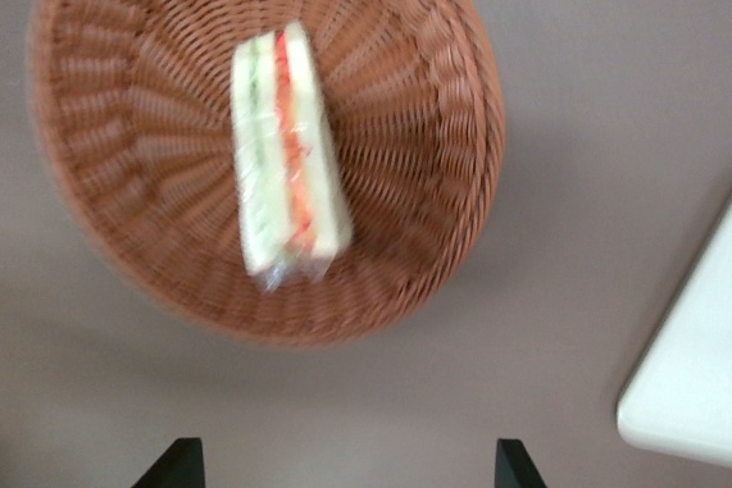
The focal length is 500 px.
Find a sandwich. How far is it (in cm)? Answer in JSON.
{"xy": [285, 153], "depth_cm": 27.4}
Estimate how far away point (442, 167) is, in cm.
34.5
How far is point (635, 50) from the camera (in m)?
0.325
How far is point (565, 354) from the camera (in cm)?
43.3
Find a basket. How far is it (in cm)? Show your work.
Position in the image: (400, 127)
Opposite edges: (50, 158), (501, 158)
Span in pixels = 501 − 50 = 451 px
True span ≈ 28.9 cm
Distance from the camera = focal length × true span ÷ span in pixels = 500 × 28.9 ÷ 451 = 32.0 cm
